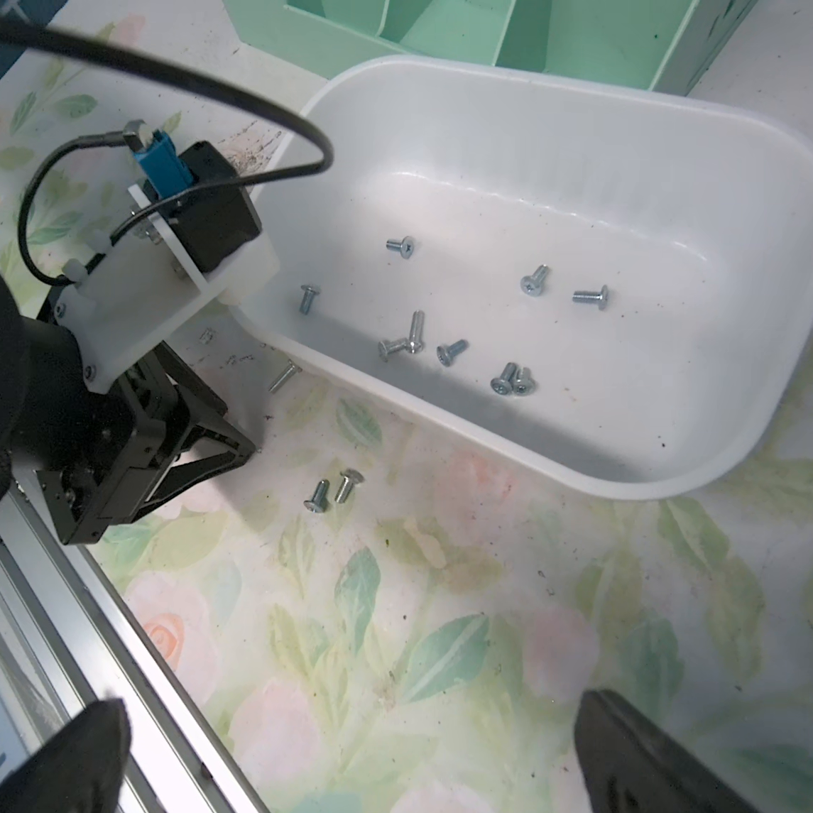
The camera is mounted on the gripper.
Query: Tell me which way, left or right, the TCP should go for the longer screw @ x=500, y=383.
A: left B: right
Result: B
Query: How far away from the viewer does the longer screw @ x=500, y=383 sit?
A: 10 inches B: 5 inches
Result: A
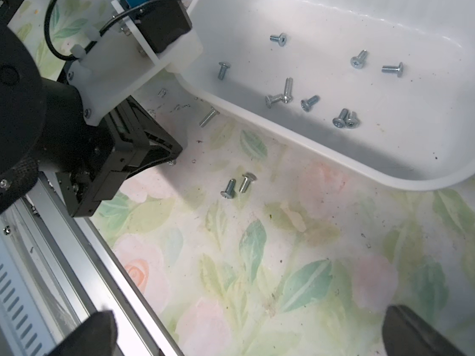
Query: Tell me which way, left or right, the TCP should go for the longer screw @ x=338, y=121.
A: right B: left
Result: A
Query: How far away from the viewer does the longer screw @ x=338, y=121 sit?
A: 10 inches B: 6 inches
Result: A
